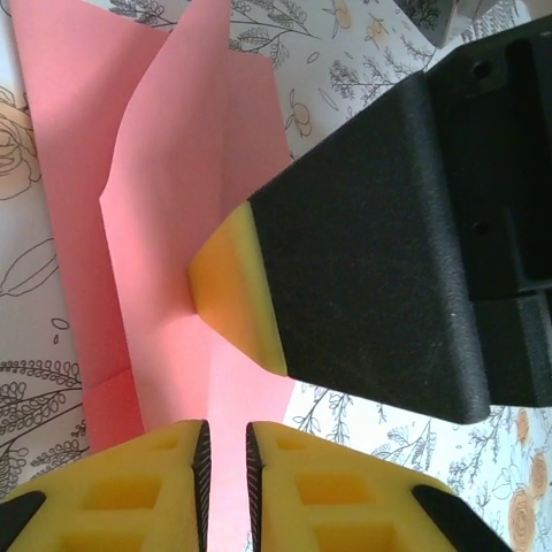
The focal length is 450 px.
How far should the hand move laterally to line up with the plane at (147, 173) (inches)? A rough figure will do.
1 inch to the left
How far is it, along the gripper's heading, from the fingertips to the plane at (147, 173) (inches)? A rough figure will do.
~2 inches
